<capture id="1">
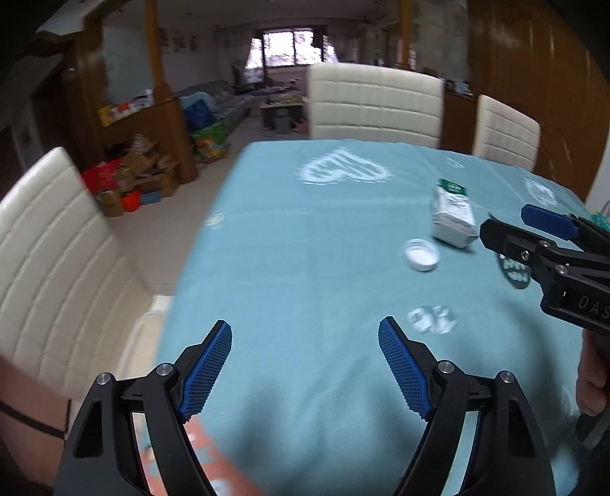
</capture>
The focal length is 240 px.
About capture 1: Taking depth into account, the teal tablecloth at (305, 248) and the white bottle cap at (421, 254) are 13.3 cm apart.
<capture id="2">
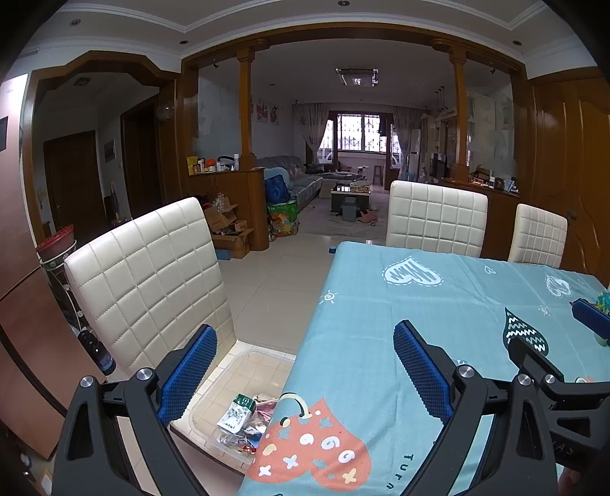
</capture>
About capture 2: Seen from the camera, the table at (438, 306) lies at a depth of 44.5 cm.
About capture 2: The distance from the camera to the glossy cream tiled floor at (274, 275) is 203.8 cm.
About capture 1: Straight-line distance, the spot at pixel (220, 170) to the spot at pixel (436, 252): 229.5 cm.
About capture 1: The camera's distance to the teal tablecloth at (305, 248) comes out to 26.2 cm.
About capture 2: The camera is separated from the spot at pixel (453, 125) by 297.3 cm.
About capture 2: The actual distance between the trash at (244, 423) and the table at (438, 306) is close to 50.5 cm.
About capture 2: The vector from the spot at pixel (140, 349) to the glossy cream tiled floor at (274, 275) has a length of 165.7 cm.
